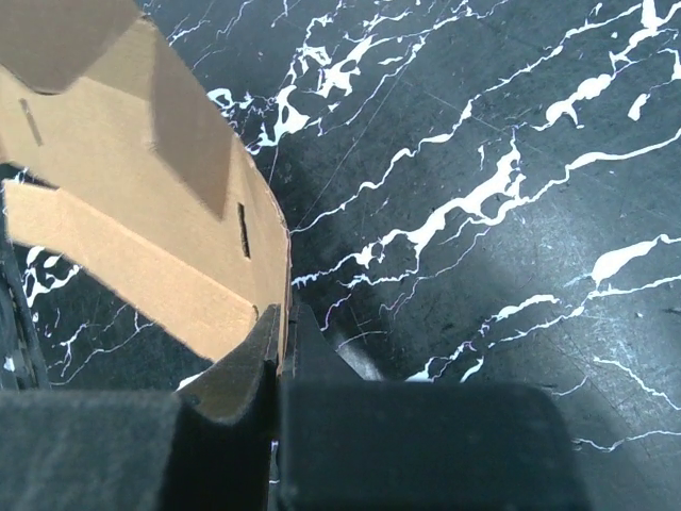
(1) Pick the farther one: the surface at (133, 314) or the surface at (428, 203).
Solution: In terms of distance to the camera, between the surface at (133, 314) and the surface at (428, 203) the larger belongs to the surface at (133, 314).
(2) Could you check if the surface at (328, 51) is closer to the camera than 6 in?
Solution: Nope.
(3) What's the z-distance of the surface at (296, 175) from the camera in inches?
Solution: Relative to the camera, the surface at (296, 175) sits at a depth of 10.0 in.
(4) Determine the distance from the surface at (133, 314) to the surface at (296, 175). [inches]
Solution: Between the surface at (133, 314) and the surface at (296, 175), the distance is 5.5 in.
